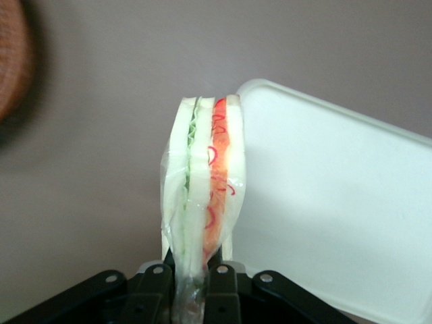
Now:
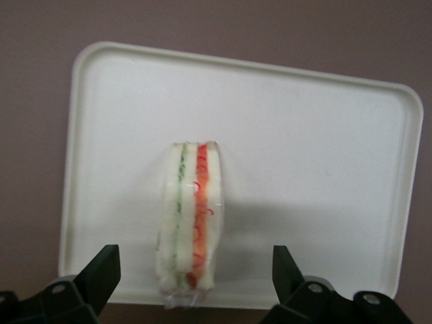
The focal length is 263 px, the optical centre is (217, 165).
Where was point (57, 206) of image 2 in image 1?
hidden
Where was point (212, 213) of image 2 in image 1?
moved
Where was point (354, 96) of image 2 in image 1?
out of view
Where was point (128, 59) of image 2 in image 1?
[276, 94]
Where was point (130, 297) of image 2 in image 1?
hidden
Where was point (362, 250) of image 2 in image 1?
[416, 284]
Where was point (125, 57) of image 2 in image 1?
[274, 92]
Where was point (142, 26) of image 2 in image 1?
[292, 71]
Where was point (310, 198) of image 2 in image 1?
[385, 232]
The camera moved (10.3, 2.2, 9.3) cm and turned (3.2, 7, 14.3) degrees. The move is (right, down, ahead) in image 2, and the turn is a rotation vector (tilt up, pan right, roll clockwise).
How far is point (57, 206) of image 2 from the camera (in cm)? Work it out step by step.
Match in image 1: hidden, so can't triangulate
Depth by eye ~ 27.2 cm
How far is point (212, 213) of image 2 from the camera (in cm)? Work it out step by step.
Match in image 1: it moved, so can't triangulate
Depth by eye ~ 22.3 cm
